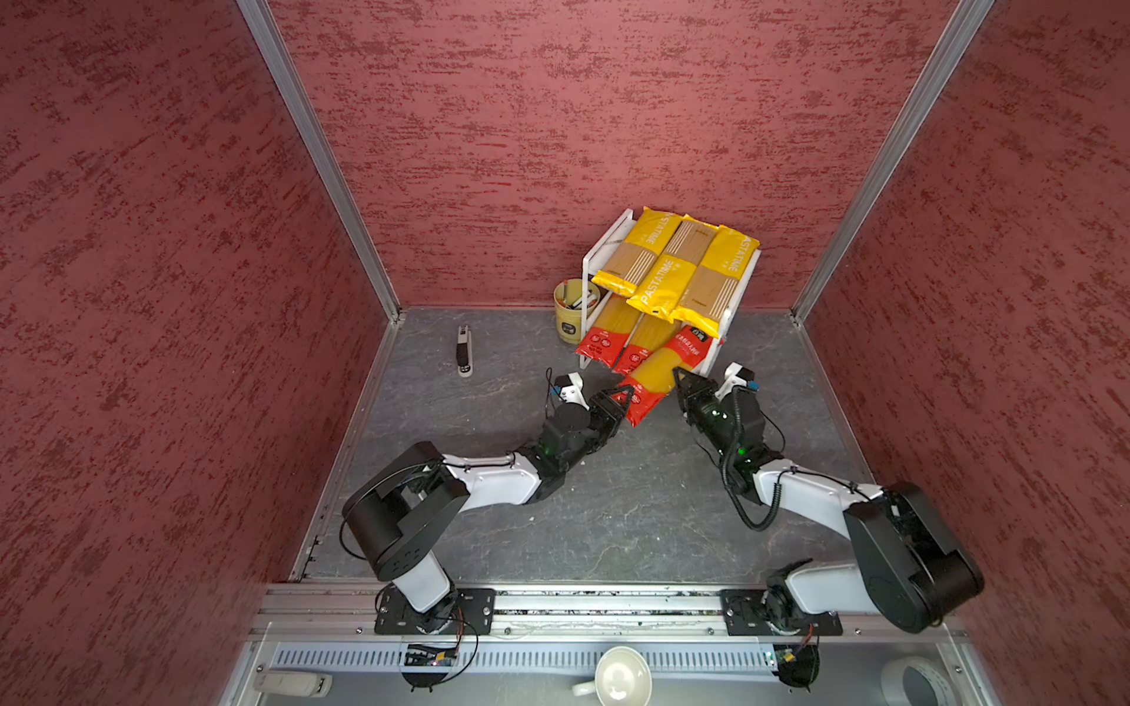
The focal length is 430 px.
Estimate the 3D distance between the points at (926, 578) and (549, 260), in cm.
94.5
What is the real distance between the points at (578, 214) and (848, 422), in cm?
84.3
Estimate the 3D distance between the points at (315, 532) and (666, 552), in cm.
72.0
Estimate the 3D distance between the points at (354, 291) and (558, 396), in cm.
63.0
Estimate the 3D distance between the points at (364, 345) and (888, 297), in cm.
125.5
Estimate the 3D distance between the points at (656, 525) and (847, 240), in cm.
83.3
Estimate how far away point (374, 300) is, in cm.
119.4
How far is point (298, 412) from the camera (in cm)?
85.1
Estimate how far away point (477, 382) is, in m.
1.079
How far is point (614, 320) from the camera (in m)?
0.963
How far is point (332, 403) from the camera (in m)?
0.980
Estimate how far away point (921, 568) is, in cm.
44.3
